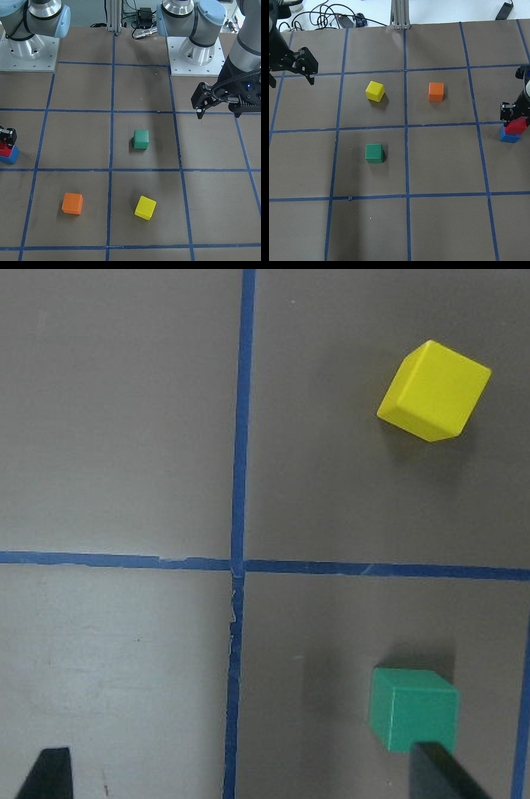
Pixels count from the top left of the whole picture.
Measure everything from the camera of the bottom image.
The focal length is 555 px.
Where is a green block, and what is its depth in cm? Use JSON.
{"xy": [414, 708], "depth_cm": 40.3}
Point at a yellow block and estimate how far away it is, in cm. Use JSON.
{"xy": [432, 390], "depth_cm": 38.0}
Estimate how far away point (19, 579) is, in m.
0.449
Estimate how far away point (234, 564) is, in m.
0.445
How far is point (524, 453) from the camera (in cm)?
43.2
